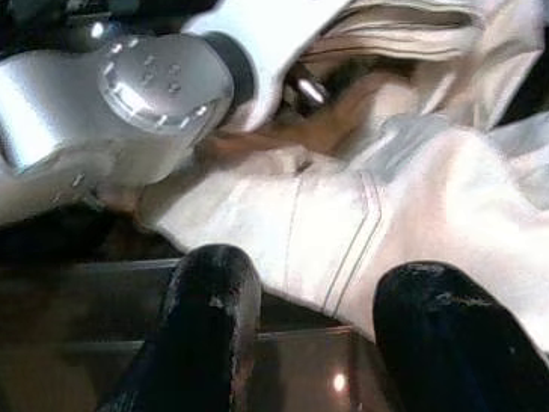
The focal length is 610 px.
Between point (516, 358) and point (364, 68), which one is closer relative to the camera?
point (516, 358)

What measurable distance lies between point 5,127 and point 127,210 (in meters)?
0.102

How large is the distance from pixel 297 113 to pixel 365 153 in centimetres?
4.1

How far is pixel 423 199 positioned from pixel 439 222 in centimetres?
1.2

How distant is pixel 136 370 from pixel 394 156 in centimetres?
23.3

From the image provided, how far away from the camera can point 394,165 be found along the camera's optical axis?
27.9 centimetres

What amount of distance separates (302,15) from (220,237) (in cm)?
10.6

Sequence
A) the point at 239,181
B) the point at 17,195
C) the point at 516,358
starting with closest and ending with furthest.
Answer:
1. the point at 516,358
2. the point at 17,195
3. the point at 239,181

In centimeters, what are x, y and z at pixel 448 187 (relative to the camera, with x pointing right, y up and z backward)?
(7.5, 0.8, -26.2)

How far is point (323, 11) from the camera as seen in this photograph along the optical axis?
0.880 feet

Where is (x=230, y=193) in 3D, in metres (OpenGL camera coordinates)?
(-0.021, 0.006, -0.291)

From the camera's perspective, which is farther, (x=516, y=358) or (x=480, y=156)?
(x=480, y=156)

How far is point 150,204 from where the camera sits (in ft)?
0.983

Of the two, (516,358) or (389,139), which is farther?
(389,139)

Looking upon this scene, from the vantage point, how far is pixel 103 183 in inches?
9.50

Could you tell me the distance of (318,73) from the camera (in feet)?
1.055

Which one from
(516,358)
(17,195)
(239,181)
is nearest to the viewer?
(516,358)

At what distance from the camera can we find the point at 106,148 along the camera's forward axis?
0.224m

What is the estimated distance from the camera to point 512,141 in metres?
0.308

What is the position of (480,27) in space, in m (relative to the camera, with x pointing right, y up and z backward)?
(0.103, 0.089, -0.310)

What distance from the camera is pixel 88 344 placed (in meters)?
0.329

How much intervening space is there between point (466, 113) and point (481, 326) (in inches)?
10.95

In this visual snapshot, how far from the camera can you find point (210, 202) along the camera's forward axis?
293 millimetres
